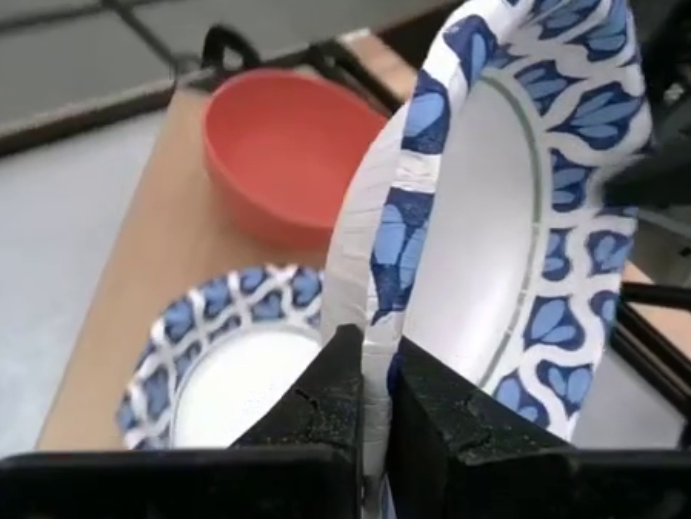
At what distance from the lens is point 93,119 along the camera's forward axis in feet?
1.88

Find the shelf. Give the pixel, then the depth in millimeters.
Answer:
(134,274), 327 millimeters

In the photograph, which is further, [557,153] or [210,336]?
[210,336]

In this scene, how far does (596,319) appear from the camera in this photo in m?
0.19

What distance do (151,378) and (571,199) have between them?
213mm

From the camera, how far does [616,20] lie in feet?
0.46

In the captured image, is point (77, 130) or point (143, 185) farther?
point (77, 130)

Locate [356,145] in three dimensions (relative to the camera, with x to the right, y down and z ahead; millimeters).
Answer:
(8, -92, 407)

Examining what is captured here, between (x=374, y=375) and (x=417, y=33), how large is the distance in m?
3.37

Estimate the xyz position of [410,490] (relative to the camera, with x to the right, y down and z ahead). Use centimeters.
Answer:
(1.0, 3.6, 7.7)

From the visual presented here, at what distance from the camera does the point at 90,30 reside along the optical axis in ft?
6.80

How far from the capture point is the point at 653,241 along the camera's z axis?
266.8 cm

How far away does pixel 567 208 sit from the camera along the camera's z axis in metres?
0.20

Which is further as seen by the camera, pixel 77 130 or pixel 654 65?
pixel 77 130

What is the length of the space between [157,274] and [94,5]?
2.40m

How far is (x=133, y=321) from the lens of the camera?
30.9cm

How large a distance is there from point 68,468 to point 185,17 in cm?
271.4

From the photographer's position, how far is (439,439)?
63 millimetres
